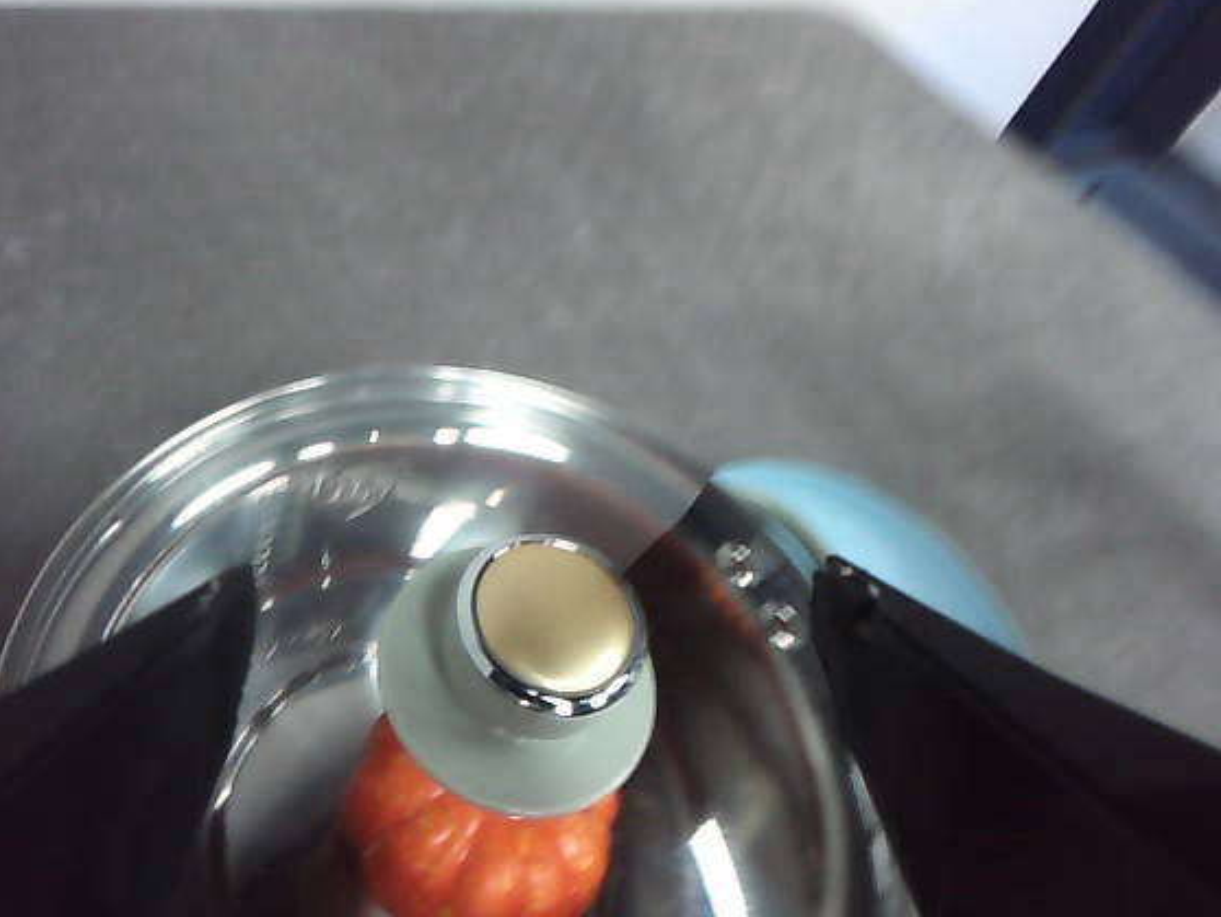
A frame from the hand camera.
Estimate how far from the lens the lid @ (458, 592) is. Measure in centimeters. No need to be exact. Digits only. 23
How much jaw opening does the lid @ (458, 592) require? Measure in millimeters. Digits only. 63
